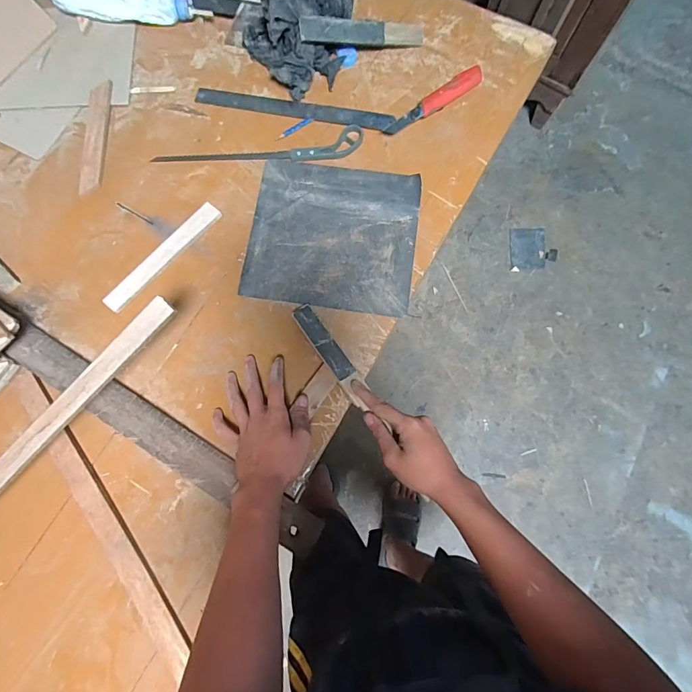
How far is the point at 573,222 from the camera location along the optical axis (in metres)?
1.438

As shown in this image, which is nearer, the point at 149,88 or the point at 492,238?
the point at 149,88

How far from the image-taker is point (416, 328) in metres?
1.372

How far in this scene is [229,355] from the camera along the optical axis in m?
0.548

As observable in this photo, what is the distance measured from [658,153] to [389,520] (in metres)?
1.649

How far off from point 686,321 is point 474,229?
0.773 m

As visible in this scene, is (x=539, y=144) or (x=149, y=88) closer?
(x=149, y=88)

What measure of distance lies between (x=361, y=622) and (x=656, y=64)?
2.168 m

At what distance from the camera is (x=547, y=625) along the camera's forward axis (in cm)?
35.0

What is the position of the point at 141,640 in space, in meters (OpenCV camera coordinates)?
(-0.243, 0.350, 0.471)

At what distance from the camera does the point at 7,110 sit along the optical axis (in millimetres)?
611

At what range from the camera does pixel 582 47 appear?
45.72 inches

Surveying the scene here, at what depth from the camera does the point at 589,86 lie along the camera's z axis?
151.8cm

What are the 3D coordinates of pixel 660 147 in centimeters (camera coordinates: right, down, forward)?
(118.4, -74.9, 148.4)

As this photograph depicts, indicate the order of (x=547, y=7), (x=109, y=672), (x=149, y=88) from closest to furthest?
(x=109, y=672) → (x=149, y=88) → (x=547, y=7)

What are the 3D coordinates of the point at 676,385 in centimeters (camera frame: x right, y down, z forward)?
(108.6, 13.0, 131.6)

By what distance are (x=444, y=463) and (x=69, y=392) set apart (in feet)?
1.411

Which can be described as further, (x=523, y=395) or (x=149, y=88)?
(x=523, y=395)

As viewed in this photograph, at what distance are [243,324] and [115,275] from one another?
0.676ft

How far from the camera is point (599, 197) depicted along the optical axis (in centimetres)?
146.3

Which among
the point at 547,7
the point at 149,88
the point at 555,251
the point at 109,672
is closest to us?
the point at 109,672

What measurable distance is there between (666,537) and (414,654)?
1.257 metres

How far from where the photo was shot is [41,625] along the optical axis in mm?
476
